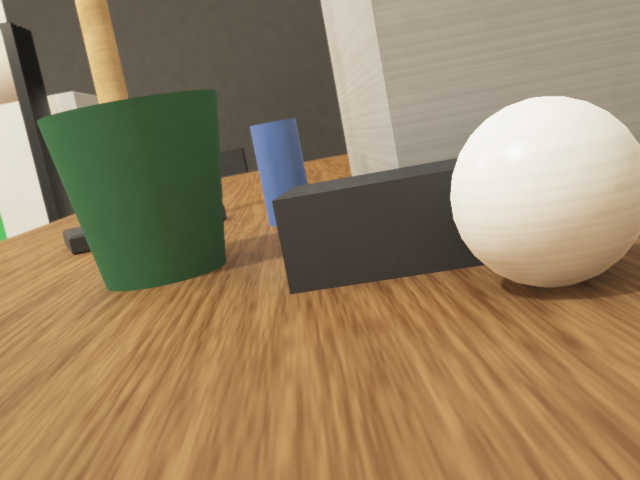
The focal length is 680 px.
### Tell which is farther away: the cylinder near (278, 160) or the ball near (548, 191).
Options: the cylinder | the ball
the cylinder

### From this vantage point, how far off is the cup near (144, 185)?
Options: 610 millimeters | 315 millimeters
315 millimeters

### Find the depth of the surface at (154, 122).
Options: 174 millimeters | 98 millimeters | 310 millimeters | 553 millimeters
310 millimeters

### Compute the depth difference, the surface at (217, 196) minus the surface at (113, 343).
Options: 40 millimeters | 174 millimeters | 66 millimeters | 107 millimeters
107 millimeters

